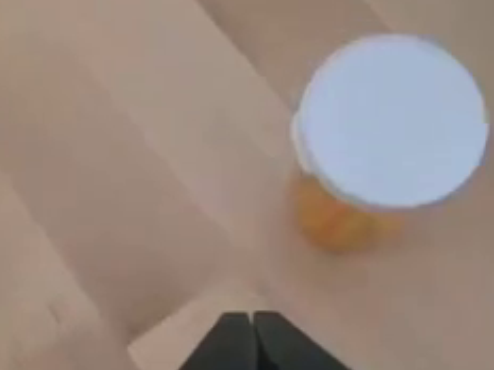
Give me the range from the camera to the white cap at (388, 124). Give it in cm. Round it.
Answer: From where the picture was taken, the white cap at (388, 124) is about 17 centimetres away.
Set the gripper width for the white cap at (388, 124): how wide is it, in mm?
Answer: The width of the white cap at (388, 124) is 45 millimetres.
